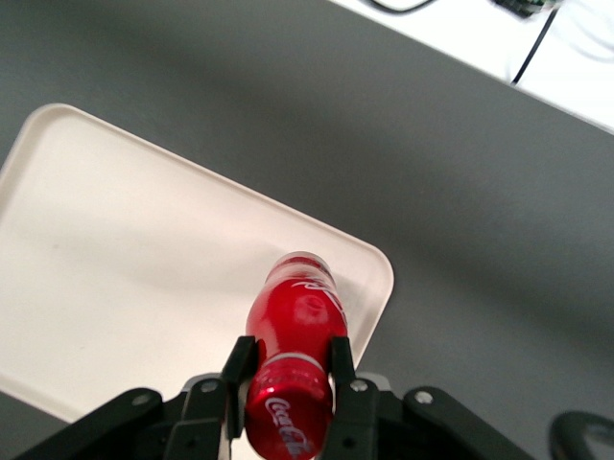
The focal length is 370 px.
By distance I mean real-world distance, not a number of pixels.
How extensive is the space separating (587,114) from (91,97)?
50.9cm

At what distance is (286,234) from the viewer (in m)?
0.36

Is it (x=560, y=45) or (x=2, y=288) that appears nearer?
(x=2, y=288)

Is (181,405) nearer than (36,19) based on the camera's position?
Yes

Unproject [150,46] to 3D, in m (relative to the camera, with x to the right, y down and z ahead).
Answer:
(-0.161, -0.184, 0.366)

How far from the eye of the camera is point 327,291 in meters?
0.18

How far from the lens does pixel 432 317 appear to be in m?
0.36

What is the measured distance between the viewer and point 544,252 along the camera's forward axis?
0.37 meters

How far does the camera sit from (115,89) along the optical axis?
0.36m

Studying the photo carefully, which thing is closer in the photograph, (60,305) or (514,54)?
(60,305)

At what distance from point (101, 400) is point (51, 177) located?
0.22 metres

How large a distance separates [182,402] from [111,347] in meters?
0.30

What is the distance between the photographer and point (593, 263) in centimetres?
37.0

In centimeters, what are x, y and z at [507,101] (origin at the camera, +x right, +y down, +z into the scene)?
(20.1, -13.2, 37.4)

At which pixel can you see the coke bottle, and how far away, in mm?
(294, 350), 133 mm

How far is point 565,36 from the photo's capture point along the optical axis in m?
0.39

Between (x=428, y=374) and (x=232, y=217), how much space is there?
0.25m

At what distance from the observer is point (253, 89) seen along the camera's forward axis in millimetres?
368
